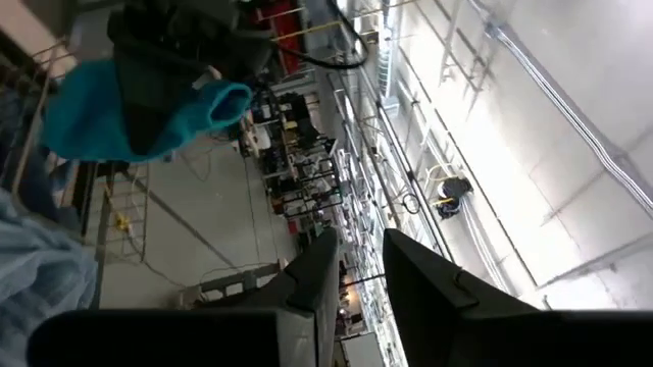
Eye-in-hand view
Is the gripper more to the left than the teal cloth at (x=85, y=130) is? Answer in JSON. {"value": false}
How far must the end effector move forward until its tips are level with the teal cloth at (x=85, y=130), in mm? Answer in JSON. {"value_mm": 141}
